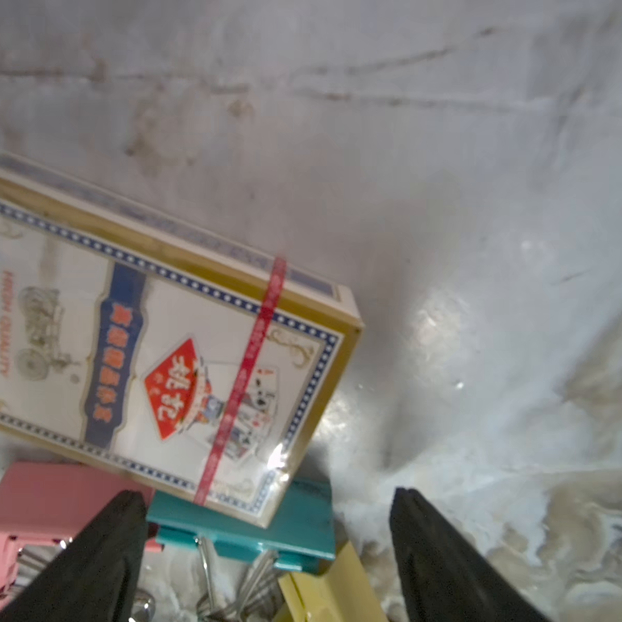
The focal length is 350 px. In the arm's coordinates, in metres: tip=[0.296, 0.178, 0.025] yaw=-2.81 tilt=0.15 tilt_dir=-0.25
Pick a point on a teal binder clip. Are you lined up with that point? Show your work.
Teal binder clip: pixel (299, 536)
Where the gripper would land: (272, 508)
Error right in the picture ≈ 0.008 m
Error up in the picture ≈ -0.006 m
Picture right, in the arm's axes = (cos(yaw), sin(yaw)) = (cos(-2.81), sin(-2.81)) = (-0.946, -0.326)
Picture up, in the arm's axes = (-sin(yaw), cos(yaw)) = (0.326, -0.946)
Move = error right × picture right + error up × picture up = 0.008 × (-0.946, -0.326) + (-0.006) × (0.326, -0.946) = (-0.010, 0.003) m
Target = tip + move = (0.296, 0.178) + (-0.010, 0.003) = (0.286, 0.181) m
Length of the move = √((-0.010)² + 0.003²) = 0.010 m
Lined up (within 0.02 m)? 0.010 < 0.02, so yes
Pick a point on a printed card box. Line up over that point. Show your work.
Printed card box: pixel (99, 305)
Where the gripper would land: (272, 508)
Error right in the picture ≈ -0.036 m
Error up in the picture ≈ 0.056 m
Picture right, in the arm's axes = (cos(yaw), sin(yaw)) = (cos(-2.81), sin(-2.81)) = (-0.946, -0.326)
Picture up, in the arm's axes = (-sin(yaw), cos(yaw)) = (0.326, -0.946)
Move = error right × picture right + error up × picture up = -0.036 × (-0.946, -0.326) + 0.056 × (0.326, -0.946) = (0.052, -0.041) m
Target = tip + move = (0.296, 0.178) + (0.052, -0.041) = (0.348, 0.137) m
Length of the move = √(0.052² + (-0.041)²) = 0.066 m
Already lined up (within 0.02 m)? 0.066 ≥ 0.02, so no
